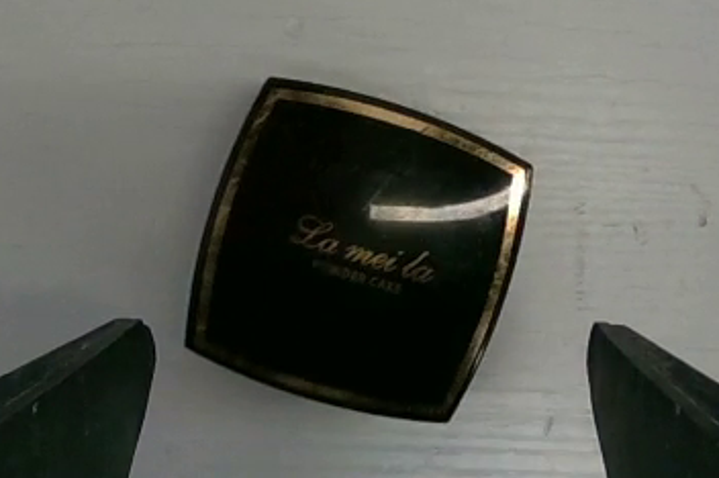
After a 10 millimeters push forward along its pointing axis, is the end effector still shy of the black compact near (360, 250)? yes
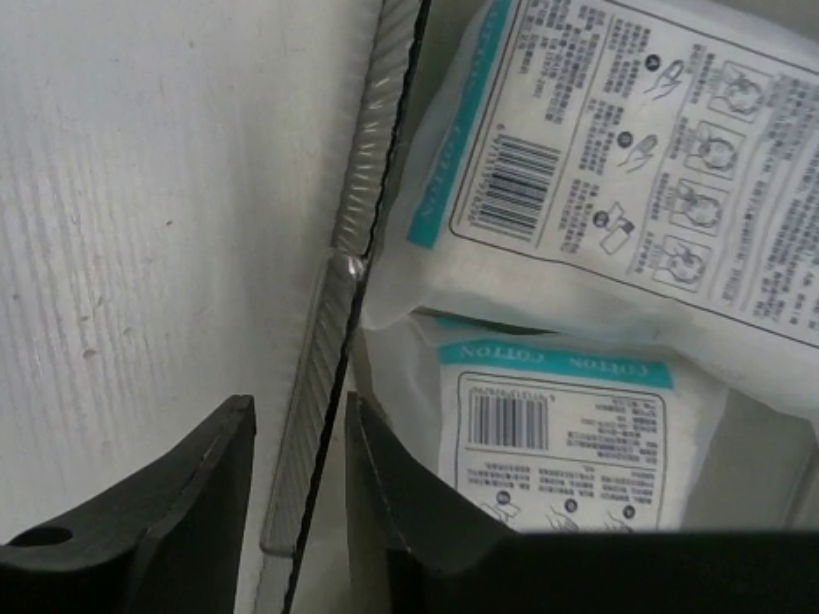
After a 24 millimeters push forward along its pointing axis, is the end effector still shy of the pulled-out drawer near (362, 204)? yes
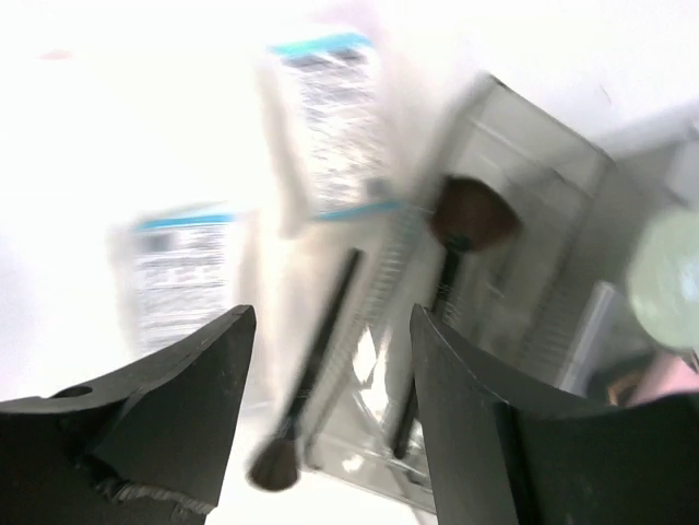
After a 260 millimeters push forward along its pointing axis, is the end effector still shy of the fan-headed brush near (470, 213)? no
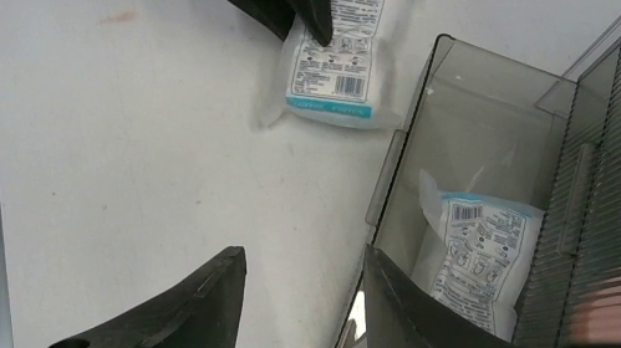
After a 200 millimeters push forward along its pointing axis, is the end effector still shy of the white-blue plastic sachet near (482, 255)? no
